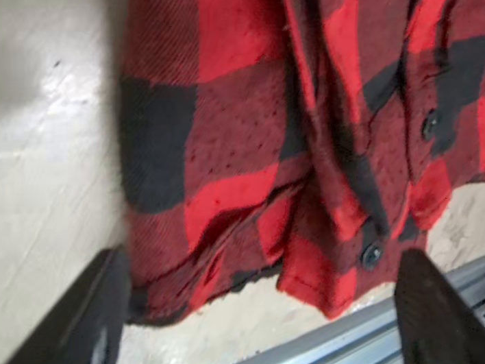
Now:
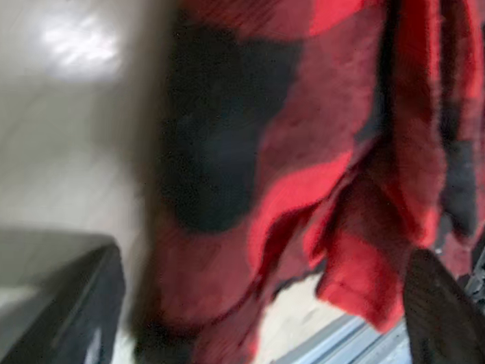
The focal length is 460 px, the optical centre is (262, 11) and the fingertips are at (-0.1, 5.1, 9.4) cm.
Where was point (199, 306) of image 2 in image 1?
[149, 265]
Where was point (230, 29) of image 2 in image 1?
[145, 81]
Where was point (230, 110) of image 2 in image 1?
[154, 130]
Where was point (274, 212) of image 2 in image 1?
[212, 208]
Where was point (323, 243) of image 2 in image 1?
[281, 243]
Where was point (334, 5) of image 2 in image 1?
[220, 62]
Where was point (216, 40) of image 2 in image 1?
[139, 87]
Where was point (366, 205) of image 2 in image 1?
[309, 212]
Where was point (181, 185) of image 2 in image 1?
[130, 181]
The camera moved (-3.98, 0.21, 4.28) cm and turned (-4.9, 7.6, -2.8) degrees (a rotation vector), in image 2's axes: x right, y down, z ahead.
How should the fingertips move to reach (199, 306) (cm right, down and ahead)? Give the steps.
In image 1: (149, 265)
Lens distortion: small
With the camera's turn undone = (149, 265) rotated by (4.9, -7.6, 2.8) degrees = (77, 218)
Disparity in x = 77 - 199 = -122 px
Pixels from centre = 77 - 262 = -185 px
Depth = (focal length × move right - pixels from centre × move ahead) / disparity = (460 × (-3.98) - (-185) × 4.28) / (-122) = (-1830.8 - (-791.8)) / (-122) = -1039 / (-122) = 8.5 cm
Right of the camera ≈ -1.2 cm
Down from the camera ≈ 5.1 cm
Offset = (right, down, depth) - fingertips = (-1.2, 5.1, 8.5) - (-0.1, 5.1, 9.4) = (-1.1, 0.0, -0.9) cm
If I closed now, would that point be between the fingertips? yes
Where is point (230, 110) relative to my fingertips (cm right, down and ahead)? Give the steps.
In image 1: (154, 130)
Lens distortion: small
With the camera's turn undone = (154, 130) rotated by (4.9, -7.6, 2.8) degrees = (85, 86)
Disparity in x = 85 - 230 = -145 px
Pixels from centre = 85 - 262 = -177 px
Depth = (focal length × move right - pixels from centre × move ahead) / disparity = (460 × (-3.98) - (-177) × 4.28) / (-145) = (-1830.8 - (-757.56)) / (-145) = -1073.24 / (-145) = 7.4 cm
Right of the camera = (x - centre x) × depth / focal length = (230 - 262) × 7.4 / 460 = -0.5 cm
Down from the camera = (y - centre y) × depth / focal length = (110 - 11) × 7.4 / 460 = 1.6 cm
Offset = (right, down, depth) - fingertips = (-0.5, 1.6, 7.4) - (-0.1, 5.1, 9.4) = (-0.4, -3.5, -2.0) cm
If I closed now, would that point be between the fingertips? no
